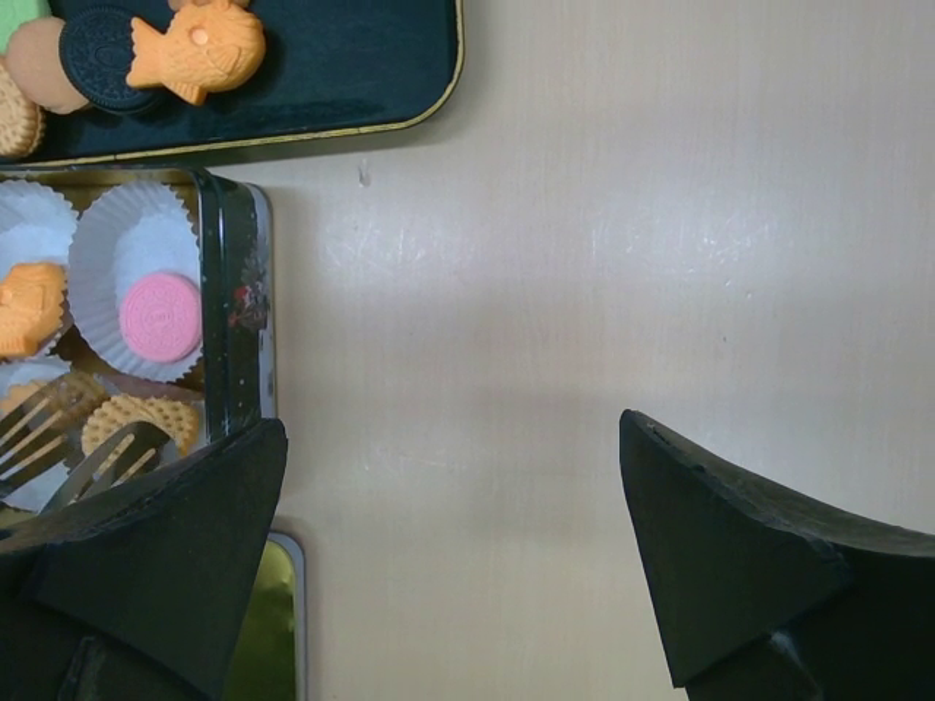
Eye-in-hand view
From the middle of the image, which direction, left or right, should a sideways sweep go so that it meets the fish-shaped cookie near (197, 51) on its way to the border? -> Left.
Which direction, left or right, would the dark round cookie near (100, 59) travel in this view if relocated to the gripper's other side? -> Right.
